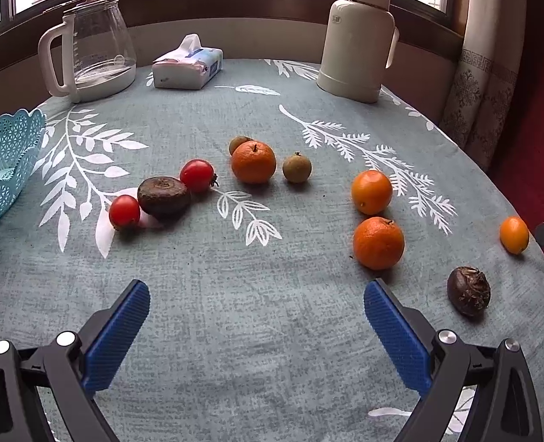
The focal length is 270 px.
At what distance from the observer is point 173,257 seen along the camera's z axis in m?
0.175

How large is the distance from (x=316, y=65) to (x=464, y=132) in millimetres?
642

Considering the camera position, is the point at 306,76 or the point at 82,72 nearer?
the point at 82,72

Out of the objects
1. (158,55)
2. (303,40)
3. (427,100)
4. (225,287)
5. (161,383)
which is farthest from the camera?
(427,100)

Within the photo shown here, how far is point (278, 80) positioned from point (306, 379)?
47.5 cm

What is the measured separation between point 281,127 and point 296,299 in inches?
8.78

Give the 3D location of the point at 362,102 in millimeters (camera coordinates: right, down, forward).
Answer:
(167, -211, 428)

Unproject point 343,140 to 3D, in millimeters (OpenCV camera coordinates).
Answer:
(89, -99, 309)

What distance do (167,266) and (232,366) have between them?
8.1cm

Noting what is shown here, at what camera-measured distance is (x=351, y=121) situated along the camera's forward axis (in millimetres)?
350

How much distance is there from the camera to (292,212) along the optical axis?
0.715 feet

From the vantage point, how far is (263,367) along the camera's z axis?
0.128m

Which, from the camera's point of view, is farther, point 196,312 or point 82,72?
point 82,72

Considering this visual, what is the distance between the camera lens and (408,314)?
8.4cm

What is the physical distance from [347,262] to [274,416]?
0.389ft

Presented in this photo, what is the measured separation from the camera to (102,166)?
235 millimetres

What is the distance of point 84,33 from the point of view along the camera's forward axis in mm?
283

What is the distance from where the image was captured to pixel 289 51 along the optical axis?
605mm

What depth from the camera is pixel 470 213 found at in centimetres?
24.4

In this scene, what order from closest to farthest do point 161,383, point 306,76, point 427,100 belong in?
point 161,383 → point 306,76 → point 427,100

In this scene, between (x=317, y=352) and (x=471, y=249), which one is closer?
(x=317, y=352)

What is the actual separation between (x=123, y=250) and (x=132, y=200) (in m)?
0.039

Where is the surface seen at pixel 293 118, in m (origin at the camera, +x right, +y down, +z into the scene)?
(0.030, -0.134, 0.331)
